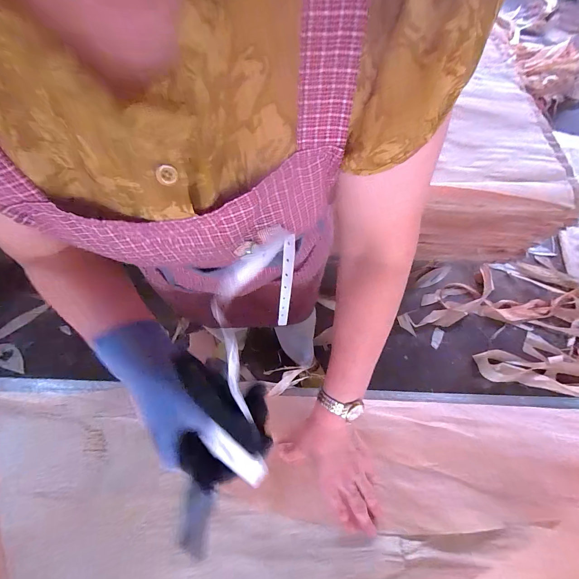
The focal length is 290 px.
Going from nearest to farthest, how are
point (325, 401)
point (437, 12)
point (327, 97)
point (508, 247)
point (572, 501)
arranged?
point (437, 12) < point (327, 97) < point (325, 401) < point (572, 501) < point (508, 247)

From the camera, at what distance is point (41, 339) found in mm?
1305

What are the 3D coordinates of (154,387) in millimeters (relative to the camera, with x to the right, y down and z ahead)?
(-121, 88, 261)

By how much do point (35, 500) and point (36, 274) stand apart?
31.0cm

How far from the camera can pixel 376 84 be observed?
0.168 metres

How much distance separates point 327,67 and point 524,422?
586 millimetres

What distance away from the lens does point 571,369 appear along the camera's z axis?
50.85 inches

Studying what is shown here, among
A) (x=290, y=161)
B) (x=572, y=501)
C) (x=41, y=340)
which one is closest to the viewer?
(x=290, y=161)

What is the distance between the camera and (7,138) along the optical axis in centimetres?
17.0

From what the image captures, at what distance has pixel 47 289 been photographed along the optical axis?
0.324 metres

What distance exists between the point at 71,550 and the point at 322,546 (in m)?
0.316

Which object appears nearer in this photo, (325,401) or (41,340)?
(325,401)

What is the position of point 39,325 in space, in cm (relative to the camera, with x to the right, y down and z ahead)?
(-114.0, 16.4, 132.2)

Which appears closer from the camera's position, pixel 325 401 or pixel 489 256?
pixel 325 401

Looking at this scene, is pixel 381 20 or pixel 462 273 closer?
pixel 381 20

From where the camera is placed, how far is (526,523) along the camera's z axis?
1.303 feet

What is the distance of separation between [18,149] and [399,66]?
22.8cm

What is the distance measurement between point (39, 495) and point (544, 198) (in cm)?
127.4

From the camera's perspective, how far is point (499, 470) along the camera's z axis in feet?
1.430

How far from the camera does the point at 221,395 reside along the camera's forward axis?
0.267 metres

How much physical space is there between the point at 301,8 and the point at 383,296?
9.60 inches

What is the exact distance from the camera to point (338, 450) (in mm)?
372

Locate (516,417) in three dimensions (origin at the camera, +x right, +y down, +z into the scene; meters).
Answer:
(0.376, 0.211, 0.480)
